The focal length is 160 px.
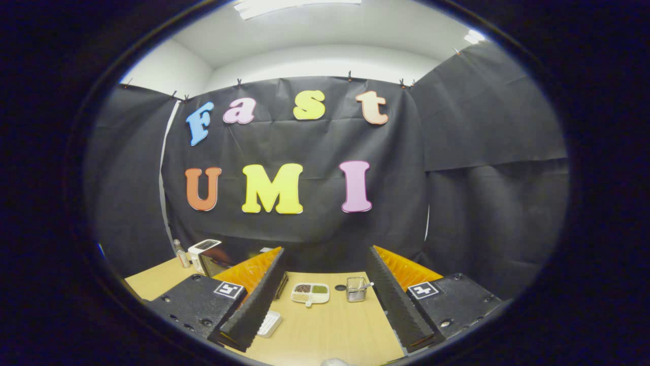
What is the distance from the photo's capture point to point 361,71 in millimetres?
889

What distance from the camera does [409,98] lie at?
88.6 cm

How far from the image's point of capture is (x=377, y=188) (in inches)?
33.50

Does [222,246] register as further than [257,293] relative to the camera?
Yes

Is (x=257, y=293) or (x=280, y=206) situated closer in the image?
(x=257, y=293)

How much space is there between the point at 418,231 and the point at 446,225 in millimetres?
187

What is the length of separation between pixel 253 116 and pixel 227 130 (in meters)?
0.199

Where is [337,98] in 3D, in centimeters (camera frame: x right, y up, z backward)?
(4.9, 62.2, -89.4)

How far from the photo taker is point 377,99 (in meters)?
0.881

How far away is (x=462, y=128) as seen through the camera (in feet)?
1.786

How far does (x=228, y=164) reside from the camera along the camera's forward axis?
83.8 centimetres

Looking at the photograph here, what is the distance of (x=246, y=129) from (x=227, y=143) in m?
0.156

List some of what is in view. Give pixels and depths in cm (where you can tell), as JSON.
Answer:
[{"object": "small bottle", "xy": [179, 252]}, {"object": "divided dish", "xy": [310, 293], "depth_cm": 52.9}, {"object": "clear cup", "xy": [356, 288]}]

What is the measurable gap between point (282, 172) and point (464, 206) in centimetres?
97.0

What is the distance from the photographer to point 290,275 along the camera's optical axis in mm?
695

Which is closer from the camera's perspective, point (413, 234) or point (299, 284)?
point (299, 284)

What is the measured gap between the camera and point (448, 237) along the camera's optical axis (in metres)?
0.651

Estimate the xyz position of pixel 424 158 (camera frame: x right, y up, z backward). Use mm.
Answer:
(580, 184, -865)
